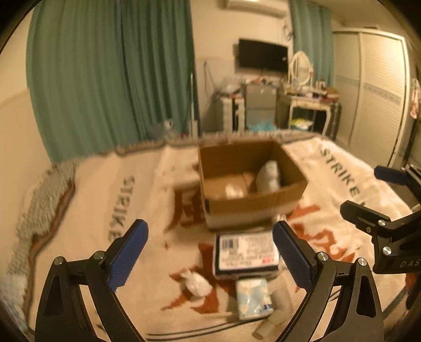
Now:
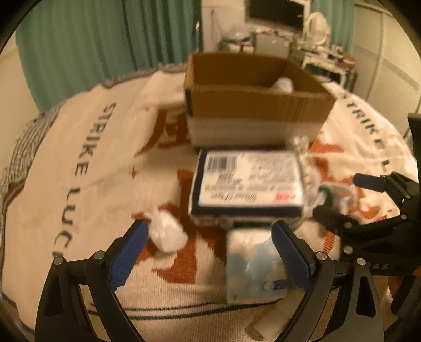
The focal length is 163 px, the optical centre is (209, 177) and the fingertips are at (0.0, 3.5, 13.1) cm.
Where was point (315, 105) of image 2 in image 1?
[291, 192]
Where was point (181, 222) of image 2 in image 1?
[206, 278]
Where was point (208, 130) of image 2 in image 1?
[219, 220]
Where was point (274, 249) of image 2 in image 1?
[263, 289]
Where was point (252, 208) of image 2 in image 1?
[249, 268]
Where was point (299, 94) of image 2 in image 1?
[278, 190]
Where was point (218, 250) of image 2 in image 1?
[231, 293]
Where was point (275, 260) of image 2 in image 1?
[264, 294]
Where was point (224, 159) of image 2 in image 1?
[231, 241]
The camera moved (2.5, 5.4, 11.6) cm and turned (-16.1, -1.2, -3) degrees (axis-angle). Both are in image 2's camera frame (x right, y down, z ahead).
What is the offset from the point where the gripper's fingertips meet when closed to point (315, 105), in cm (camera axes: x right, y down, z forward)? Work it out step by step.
In image 1: (291, 192)
Lens distortion: too large to triangulate
Estimated depth ≈ 16.8 cm
Right of the camera ≈ 14.3 cm
Down from the camera ≈ -9.6 cm
From the fingertips = (right, down, depth) - fingertips = (14.3, -9.6, 16.8) - (0.0, 3.5, 13.1) = (14.3, -13.1, 3.7) cm
Between the fingers? no
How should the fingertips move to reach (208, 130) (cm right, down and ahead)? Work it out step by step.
In image 1: (219, 220)
Lens distortion: small
With the camera's turn undone = (219, 220) rotated by (16.1, 1.2, 3) degrees = (221, 174)
Parallax in y = 174 - 130 = 44 px
Pixels from centre = 174 - 177 = -3 px
Depth = (focal length · move down - pixels from centre · move ahead) / parallax = (163 · 5.4 - (-3) · 11.6) / 44 = (880.2 - (-34.8)) / 44 = 915 / 44 = 20.8 cm
Right of the camera = (x - centre x) · depth / focal length = (208 - 209) · 20.8 / 163 = -0.1 cm
Down from the camera = (y - centre y) · depth / focal length = (130 - 177) · 20.8 / 163 = -6.0 cm
From the fingertips = (right, down, depth) - fingertips = (-0.1, -6.0, 20.8) - (0.0, 3.5, 13.1) = (-0.1, -9.5, 7.7) cm
Between the fingers? no
